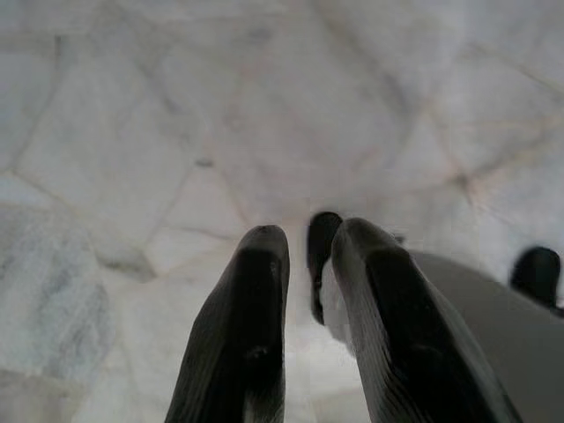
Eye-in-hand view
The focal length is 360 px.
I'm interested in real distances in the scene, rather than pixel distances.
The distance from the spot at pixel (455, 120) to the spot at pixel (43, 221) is 809 millimeters.
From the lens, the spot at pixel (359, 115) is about 644 millimeters away.
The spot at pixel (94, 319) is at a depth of 695 millimeters.
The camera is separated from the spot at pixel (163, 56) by 676 millimeters.
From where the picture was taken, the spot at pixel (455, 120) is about 632 millimeters away.
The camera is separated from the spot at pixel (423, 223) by 633 millimeters.
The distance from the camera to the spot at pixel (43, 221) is 706 millimeters.
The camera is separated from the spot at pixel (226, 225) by 665 millimeters.
